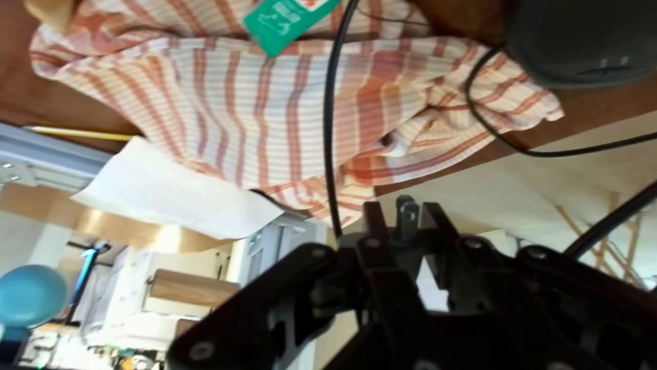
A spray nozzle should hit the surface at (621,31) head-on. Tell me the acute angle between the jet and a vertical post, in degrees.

about 1 degree

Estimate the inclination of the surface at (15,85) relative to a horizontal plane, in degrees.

about 0 degrees

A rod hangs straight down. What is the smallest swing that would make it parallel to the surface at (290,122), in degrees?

about 59 degrees

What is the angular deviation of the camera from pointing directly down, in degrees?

about 61 degrees

